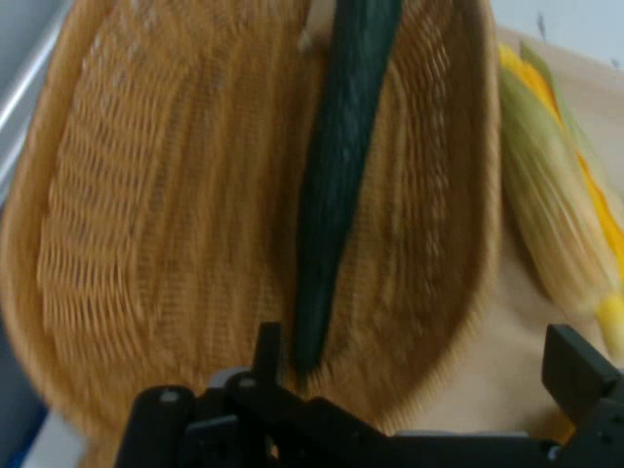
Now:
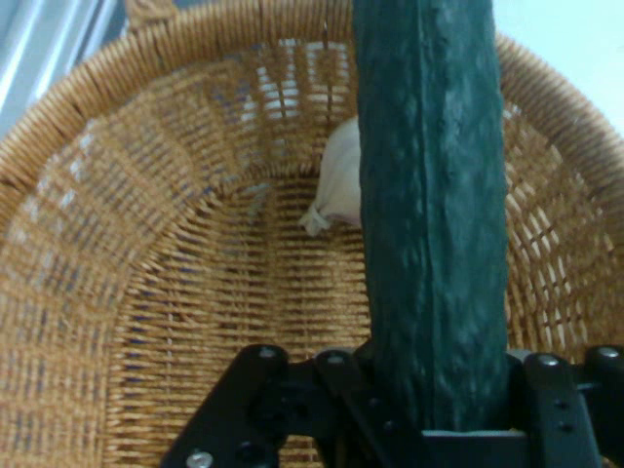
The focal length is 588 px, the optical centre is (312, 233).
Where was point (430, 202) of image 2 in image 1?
out of view
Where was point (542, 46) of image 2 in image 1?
out of view
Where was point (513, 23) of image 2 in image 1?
out of view
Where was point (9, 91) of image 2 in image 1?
out of view
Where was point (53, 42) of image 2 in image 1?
out of view
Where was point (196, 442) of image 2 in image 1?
on the gripper
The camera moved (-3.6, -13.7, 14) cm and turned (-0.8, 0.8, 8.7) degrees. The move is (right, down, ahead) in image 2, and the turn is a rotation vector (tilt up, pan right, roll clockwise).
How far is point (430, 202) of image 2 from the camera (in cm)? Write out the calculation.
Match in image 1: out of view, so can't triangulate
Depth by eye ≈ 12.0 cm
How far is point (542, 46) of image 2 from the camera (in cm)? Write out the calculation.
Match in image 1: out of view, so can't triangulate
Depth by eye ≈ 30.5 cm
